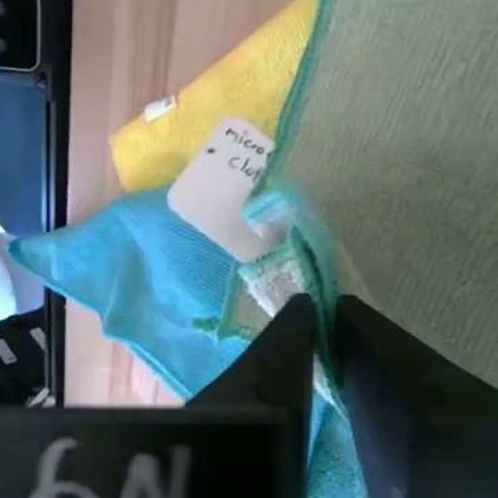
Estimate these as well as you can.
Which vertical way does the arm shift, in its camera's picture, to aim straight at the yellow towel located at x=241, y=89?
That's a move up.

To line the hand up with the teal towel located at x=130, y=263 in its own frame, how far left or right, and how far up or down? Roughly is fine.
Aligning the claw with the teal towel located at x=130, y=263 in the gripper's frame takes 8 cm left and 3 cm down.

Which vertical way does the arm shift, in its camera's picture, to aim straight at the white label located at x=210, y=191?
That's a move up.

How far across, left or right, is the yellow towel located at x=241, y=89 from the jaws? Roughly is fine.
Roughly 2 cm left for the yellow towel located at x=241, y=89.

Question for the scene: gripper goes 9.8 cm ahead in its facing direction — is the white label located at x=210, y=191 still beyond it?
No

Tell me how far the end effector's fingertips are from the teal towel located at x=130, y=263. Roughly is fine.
Looks like 14 cm.

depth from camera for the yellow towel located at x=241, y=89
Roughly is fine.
Somewhere near 16 cm.

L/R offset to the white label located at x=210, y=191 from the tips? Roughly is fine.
Estimate: 3 cm left.

